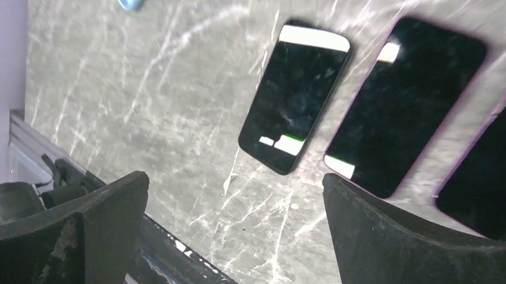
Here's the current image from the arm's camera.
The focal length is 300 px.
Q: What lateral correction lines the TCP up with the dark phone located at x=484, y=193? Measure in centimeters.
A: 18.7 cm right
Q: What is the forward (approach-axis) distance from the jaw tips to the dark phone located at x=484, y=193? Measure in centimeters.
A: 3.3 cm
